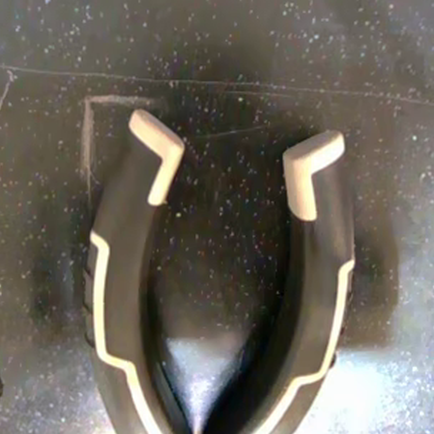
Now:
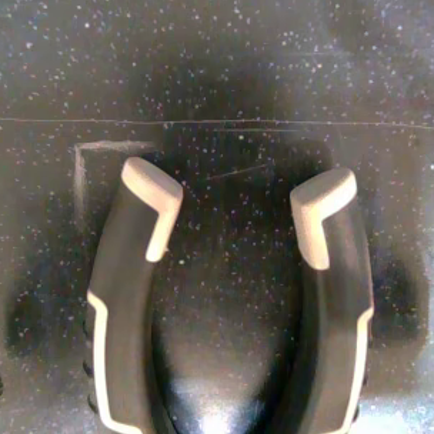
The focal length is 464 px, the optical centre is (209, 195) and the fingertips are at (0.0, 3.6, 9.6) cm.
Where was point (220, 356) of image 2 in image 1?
[210, 306]
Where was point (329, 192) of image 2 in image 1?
[319, 148]
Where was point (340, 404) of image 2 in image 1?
[320, 345]
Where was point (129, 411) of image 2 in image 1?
[124, 346]
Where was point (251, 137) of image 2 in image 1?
[250, 100]
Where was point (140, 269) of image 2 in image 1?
[142, 212]
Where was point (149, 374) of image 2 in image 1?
[143, 317]
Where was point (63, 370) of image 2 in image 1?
[61, 312]
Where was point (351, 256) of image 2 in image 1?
[337, 210]
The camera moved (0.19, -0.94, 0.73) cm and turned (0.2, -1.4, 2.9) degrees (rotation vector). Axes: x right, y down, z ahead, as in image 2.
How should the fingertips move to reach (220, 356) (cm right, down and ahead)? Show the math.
Same point in image 1: (210, 306)
Lens distortion: small
Corrected for the turn = (210, 306) rotated by (-0.2, 1.4, -2.9) degrees = (227, 307)
Parallax in y = 307 - 356 = -49 px
Pixels from centre = 307 - 195 = 112 px
Depth = (focal length * move down - pixels from centre * move ahead) / parallax = (464 * (-0.94) - 112 * 0.73) / (-49) = (-436.16 - 81.76) / (-49) = -517.92 / (-49) = 10.6 cm
Right of the camera = (x - centre x) * depth / focal length = (220 - 209) * 10.6 / 464 = 0.3 cm
Down from the camera = (y - centre y) * depth / focal length = (356 - 195) * 10.6 / 464 = 3.7 cm
From the fingertips = (right, down, depth) - fingertips = (0.3, 3.7, 10.6) - (0.0, 3.6, 9.6) = (0.3, 0.1, 1.0) cm
Between the fingers? maybe
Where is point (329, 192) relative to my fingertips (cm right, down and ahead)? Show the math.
Same point in image 1: (319, 148)
Lens distortion: small
Corrected for the turn = (319, 148) rotated by (-0.2, 1.4, -2.9) degrees = (328, 144)
Parallax in y = 144 - 192 = -48 px
Pixels from centre = 144 - 195 = -51 px
Depth = (focal length * move down - pixels from centre * move ahead) / parallax = (464 * (-0.94) - (-51) * 0.73) / (-48) = (-436.16 - (-37.23)) / (-48) = -398.93 / (-48) = 8.3 cm
Right of the camera = (x - centre x) * depth / focal length = (329 - 209) * 8.3 / 464 = 2.1 cm
Down from the camera = (y - centre y) * depth / focal length = (192 - 195) * 8.3 / 464 = -0.1 cm
From the fingertips = (right, down, depth) - fingertips = (2.1, -0.1, 8.3) - (0.0, 3.6, 9.6) = (2.1, -3.7, -1.3) cm
Between the fingers? no
